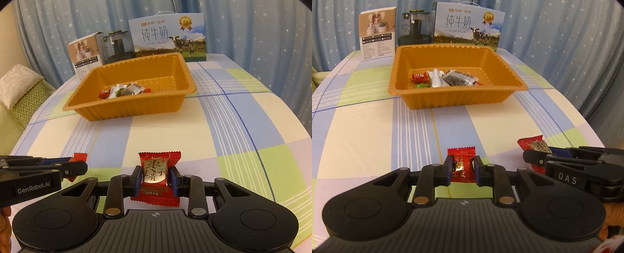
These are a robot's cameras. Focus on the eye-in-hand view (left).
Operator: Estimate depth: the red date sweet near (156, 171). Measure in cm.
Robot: 13.2
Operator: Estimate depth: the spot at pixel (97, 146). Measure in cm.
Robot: 26.2
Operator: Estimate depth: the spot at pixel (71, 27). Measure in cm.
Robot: 68.7
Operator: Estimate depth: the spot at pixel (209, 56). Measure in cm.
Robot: 55.0
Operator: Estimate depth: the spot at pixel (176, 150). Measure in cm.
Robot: 22.9
